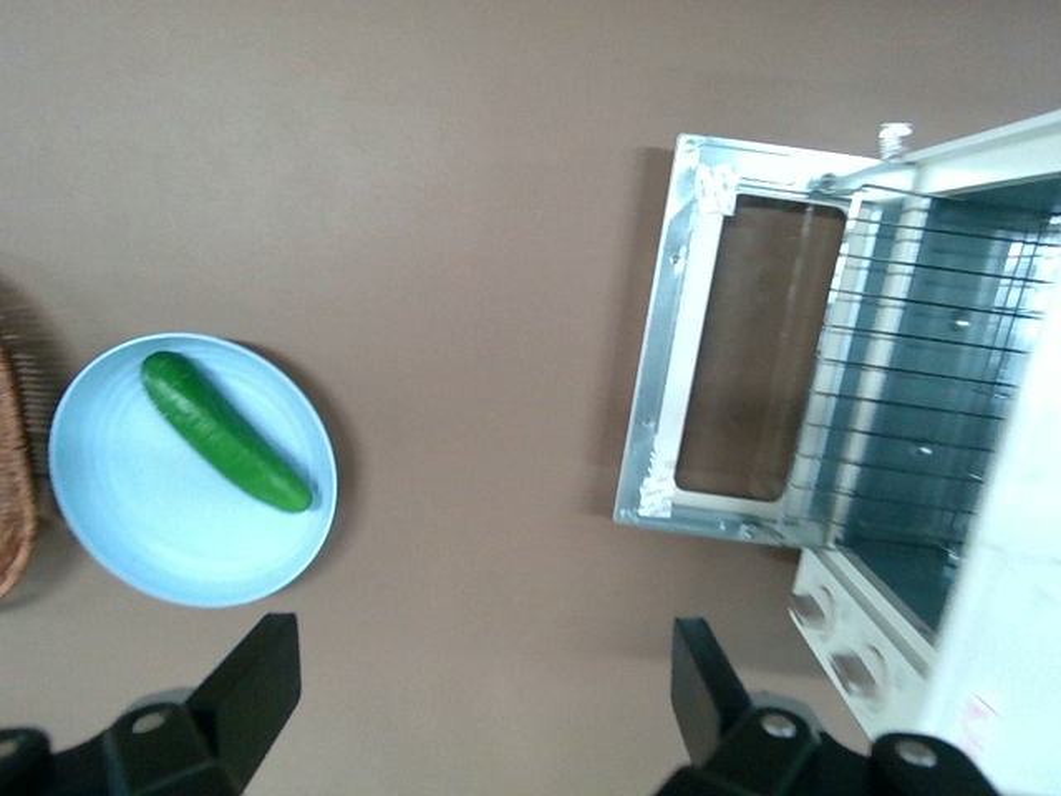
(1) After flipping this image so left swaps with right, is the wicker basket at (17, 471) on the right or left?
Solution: Right.
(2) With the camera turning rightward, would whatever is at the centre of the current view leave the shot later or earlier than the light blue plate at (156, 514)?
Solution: Later.
